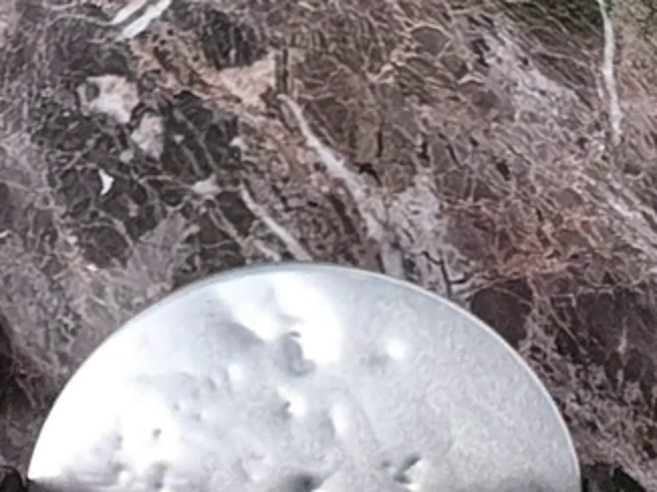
please estimate depth for the point at (611, 11)
(Unit: mm)
about 179 mm
State how much farther from the camera the point at (5, 253) is than the point at (206, 402). (Unit: mm)
about 68 mm
Let me know the depth of the point at (113, 188). (Unit: mm)
about 165 mm
Roughly how much farther back than the point at (327, 464) is the point at (200, 232) (mm)?
about 72 mm
